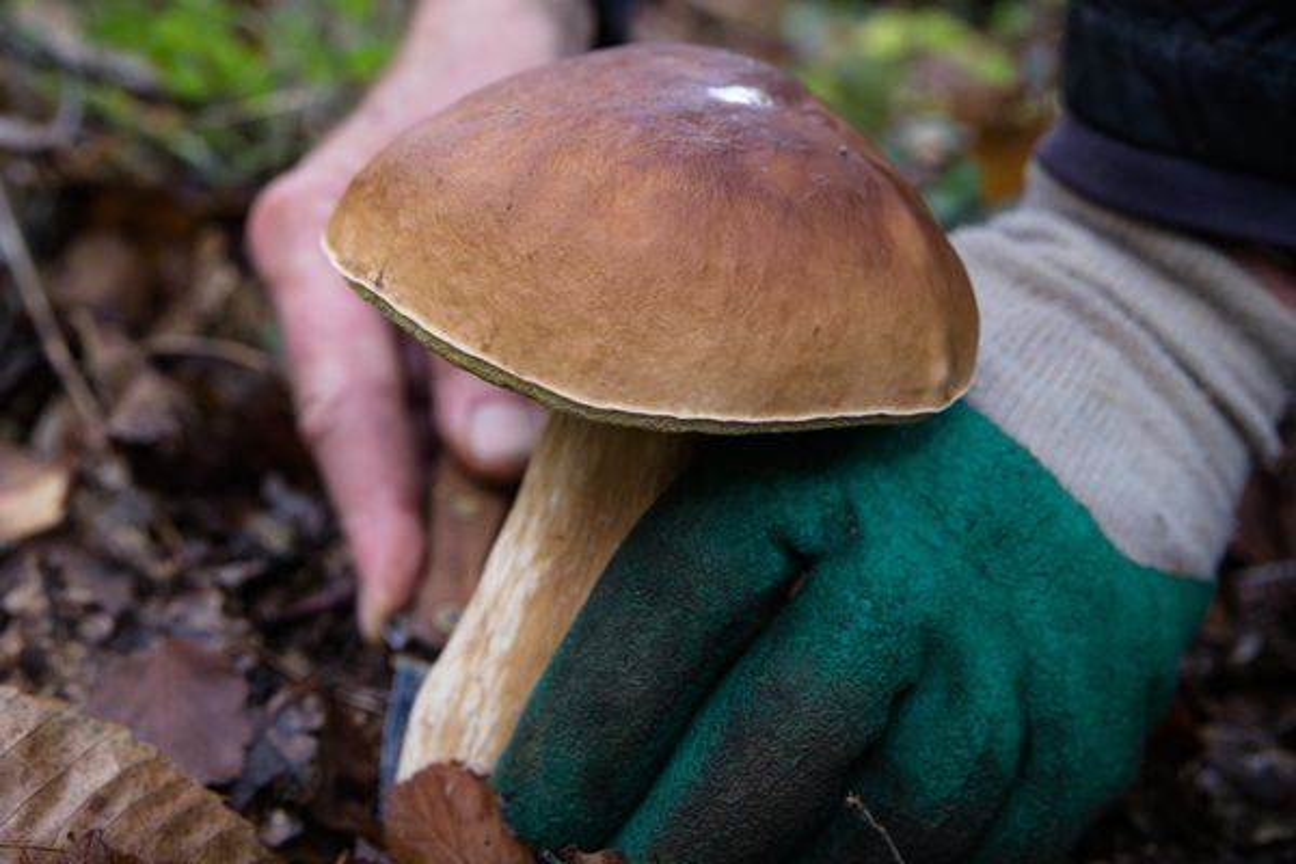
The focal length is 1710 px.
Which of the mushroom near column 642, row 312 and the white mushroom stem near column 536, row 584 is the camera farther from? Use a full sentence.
Of the mushroom near column 642, row 312 and the white mushroom stem near column 536, row 584, the more remote from the camera is the white mushroom stem.
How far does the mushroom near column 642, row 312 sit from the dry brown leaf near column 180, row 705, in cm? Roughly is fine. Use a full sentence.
The vector from the dry brown leaf near column 180, row 705 to the mushroom near column 642, row 312 has a length of 15 cm.
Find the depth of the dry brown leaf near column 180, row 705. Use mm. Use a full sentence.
The dry brown leaf near column 180, row 705 lies at roughly 368 mm from the camera.
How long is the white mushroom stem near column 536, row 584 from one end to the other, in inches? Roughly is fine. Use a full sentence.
Along its longest axis, the white mushroom stem near column 536, row 584 measures 3 in.
